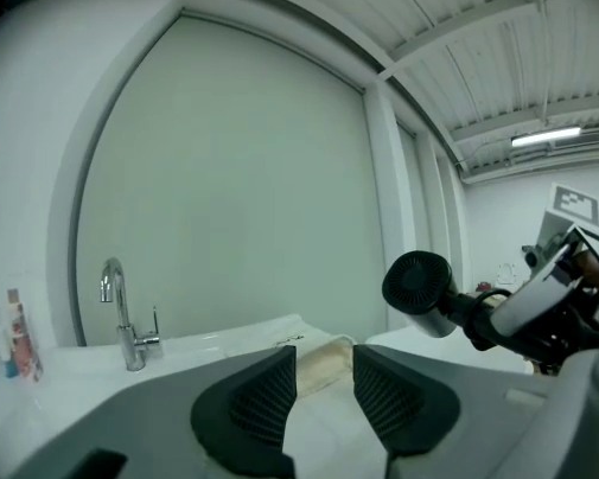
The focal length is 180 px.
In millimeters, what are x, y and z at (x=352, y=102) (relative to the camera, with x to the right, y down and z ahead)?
(405, -1160, 1286)

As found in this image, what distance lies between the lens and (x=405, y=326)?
97.5cm

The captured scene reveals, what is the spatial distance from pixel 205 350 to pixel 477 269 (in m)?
4.19

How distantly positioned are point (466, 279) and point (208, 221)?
3.23 m

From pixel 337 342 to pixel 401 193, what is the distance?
44.80 inches

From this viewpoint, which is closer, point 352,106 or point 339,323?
point 339,323

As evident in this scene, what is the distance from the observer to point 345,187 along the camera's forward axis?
105.3 centimetres

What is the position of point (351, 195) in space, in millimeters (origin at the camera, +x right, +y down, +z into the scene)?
(318, -282, 1074)

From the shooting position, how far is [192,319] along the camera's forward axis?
53.3 centimetres

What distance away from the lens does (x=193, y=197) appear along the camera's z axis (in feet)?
1.99

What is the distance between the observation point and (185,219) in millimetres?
582

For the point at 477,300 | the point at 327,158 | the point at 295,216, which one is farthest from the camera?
the point at 327,158

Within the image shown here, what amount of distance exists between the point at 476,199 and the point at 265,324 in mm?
4291

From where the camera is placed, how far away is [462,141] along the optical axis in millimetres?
1874

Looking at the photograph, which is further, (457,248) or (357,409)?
(457,248)

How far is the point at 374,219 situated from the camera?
46.11 inches

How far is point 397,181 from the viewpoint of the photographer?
1126 millimetres

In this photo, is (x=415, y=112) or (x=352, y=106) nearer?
(x=352, y=106)

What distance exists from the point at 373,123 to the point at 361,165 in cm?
49.9

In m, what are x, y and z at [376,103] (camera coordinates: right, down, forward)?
(0.620, -1.201, 1.289)

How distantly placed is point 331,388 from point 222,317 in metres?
0.47

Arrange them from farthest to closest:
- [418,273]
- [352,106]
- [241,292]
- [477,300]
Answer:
[352,106], [241,292], [418,273], [477,300]

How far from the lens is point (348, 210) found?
1.03 metres
